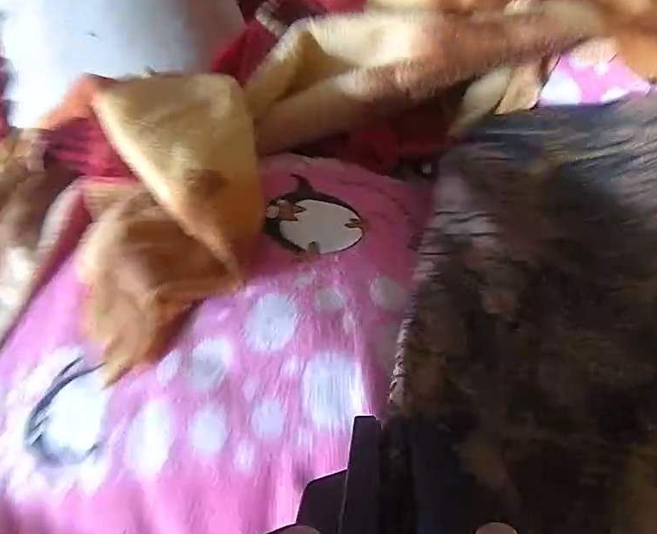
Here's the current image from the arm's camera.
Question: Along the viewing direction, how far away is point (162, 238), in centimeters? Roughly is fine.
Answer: Its depth is about 20 centimeters.

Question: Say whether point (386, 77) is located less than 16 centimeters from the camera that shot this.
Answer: no

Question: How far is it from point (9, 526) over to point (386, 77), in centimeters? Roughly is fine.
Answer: Approximately 26 centimeters.

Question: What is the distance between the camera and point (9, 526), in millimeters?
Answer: That's 164 millimeters.

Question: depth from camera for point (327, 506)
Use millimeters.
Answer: 90 millimeters, roughly.

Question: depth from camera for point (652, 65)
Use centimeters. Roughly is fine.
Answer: Roughly 19 centimeters.

